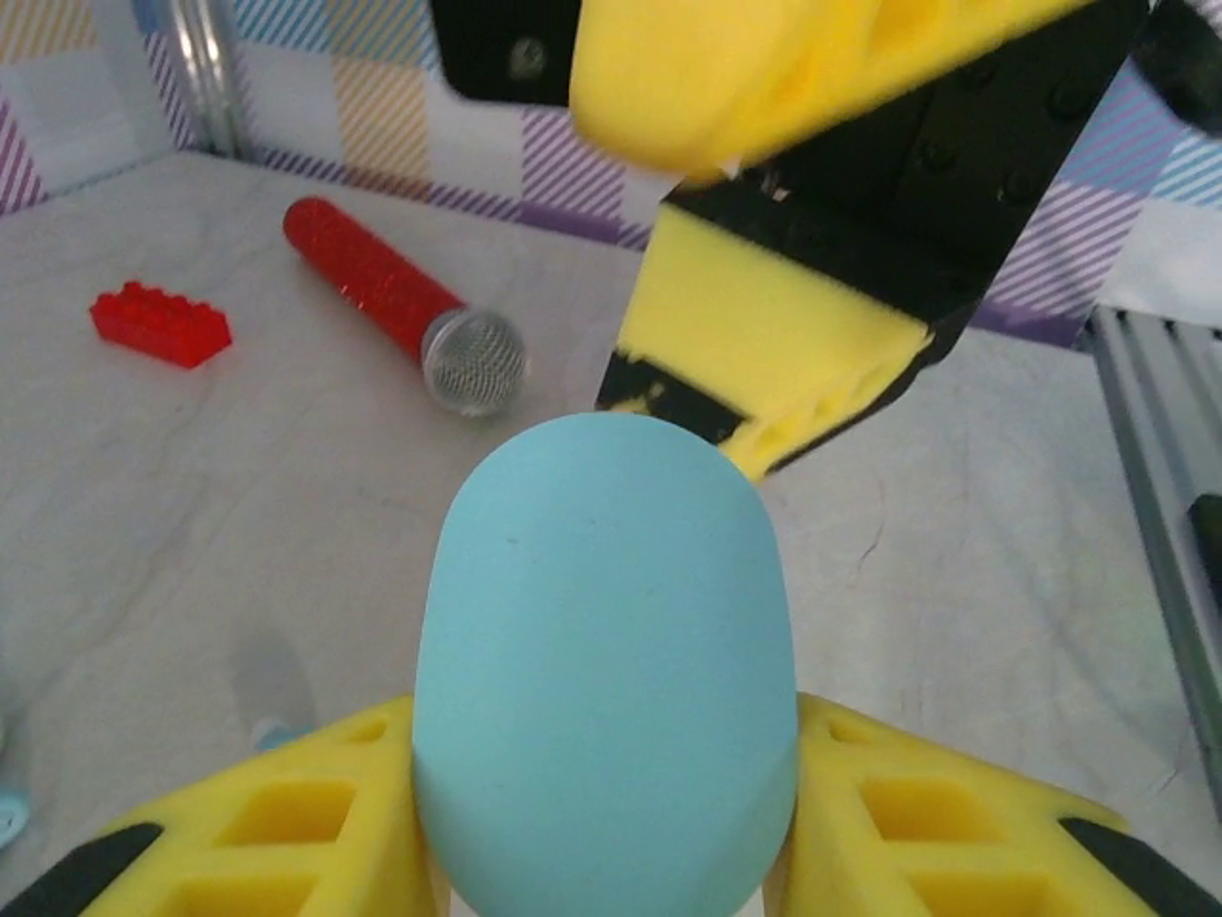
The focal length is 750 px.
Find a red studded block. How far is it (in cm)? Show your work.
Pixel: (163, 321)
Opposite edges: (94, 302), (228, 347)
Span in the image = sqrt((228 - 94)^2 + (347 - 302)^2) = 141 px
Actual span ≈ 7.0 cm
Depth = focal length * actual span / span in the image = 750 * 7.0 / 141 = 37.2 cm
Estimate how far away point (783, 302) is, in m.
0.136
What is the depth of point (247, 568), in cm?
28.7
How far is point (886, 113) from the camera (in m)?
0.135
